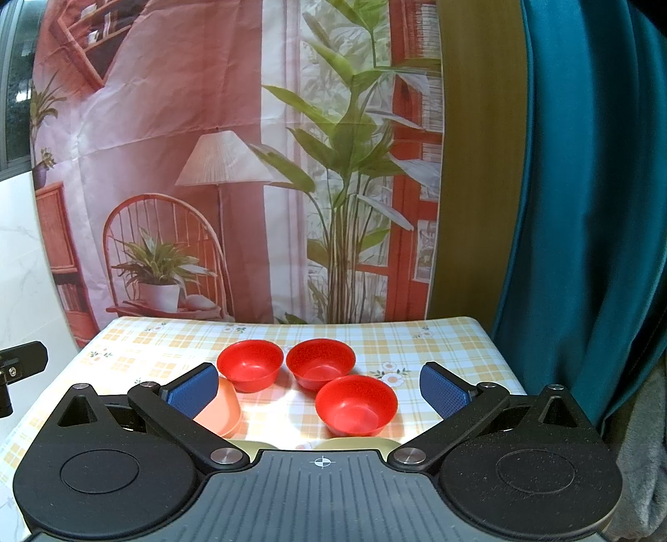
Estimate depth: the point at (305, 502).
around 4.5 centimeters

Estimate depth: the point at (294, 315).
around 80.8 centimeters

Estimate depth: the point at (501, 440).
around 5.7 centimeters

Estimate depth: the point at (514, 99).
around 55.3 centimeters

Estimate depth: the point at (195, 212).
around 69.8 centimeters

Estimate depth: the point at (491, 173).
around 64.8 centimeters

